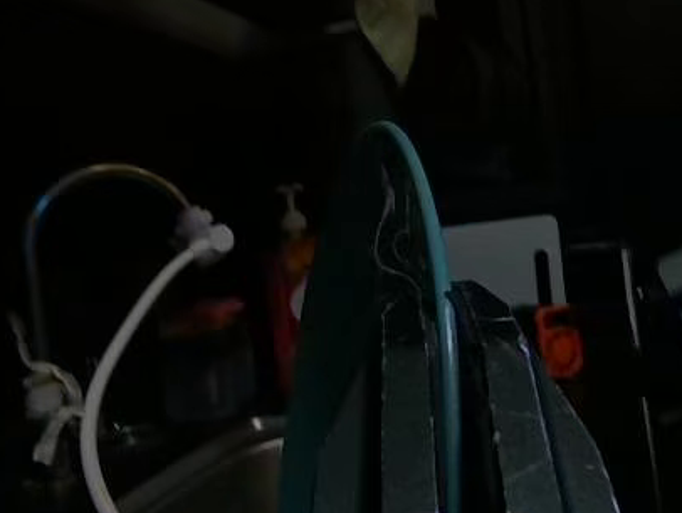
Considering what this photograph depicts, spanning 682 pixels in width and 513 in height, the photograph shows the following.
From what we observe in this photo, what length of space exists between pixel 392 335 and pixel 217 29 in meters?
0.787

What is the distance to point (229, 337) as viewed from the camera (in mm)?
763

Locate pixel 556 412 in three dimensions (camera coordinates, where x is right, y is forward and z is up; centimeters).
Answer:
(2.4, 7.4, -1.7)

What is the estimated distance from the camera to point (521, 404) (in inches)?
2.91

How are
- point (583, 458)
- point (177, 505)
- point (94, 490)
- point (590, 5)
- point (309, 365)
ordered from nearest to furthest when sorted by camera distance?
point (583, 458)
point (309, 365)
point (94, 490)
point (177, 505)
point (590, 5)

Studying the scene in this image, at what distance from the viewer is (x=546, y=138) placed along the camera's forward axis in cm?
89.9

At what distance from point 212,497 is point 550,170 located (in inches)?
22.84

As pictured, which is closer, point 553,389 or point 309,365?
point 553,389

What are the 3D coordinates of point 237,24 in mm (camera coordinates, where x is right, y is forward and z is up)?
(-123, 824, 282)

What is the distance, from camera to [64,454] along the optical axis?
56.9 cm

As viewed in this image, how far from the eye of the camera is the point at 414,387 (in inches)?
3.12

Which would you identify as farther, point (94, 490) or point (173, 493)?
point (173, 493)

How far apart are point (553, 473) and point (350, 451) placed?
22 mm

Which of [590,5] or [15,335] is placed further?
[590,5]

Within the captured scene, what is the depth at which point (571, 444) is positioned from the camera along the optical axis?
7.1 cm

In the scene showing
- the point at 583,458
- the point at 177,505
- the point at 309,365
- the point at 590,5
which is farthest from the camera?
the point at 590,5

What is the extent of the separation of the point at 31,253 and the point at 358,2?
15.80 inches

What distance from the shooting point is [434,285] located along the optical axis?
9.4 cm

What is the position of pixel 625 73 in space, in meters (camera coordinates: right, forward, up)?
(0.378, 0.869, 0.243)

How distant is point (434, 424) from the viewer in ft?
0.248

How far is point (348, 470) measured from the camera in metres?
0.074

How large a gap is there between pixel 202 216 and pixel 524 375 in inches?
22.96
